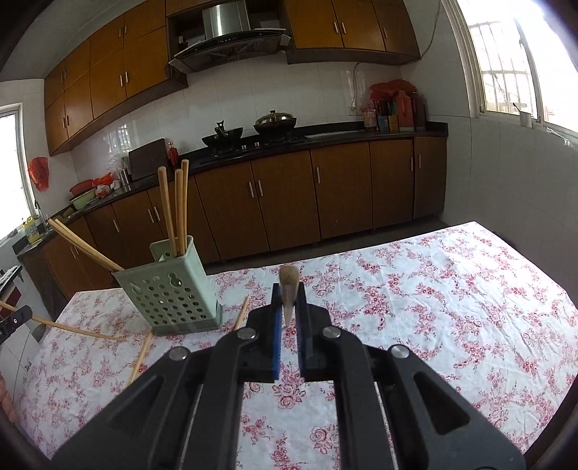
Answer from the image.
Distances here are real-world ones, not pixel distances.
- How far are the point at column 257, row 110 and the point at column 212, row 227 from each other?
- 3 ft
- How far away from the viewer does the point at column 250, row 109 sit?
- 5 ft
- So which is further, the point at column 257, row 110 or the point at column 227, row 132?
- the point at column 257, row 110
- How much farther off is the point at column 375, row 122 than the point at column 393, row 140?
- 1 ft
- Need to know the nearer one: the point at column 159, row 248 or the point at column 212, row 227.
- the point at column 159, row 248
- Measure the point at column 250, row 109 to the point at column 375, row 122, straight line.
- 3 ft
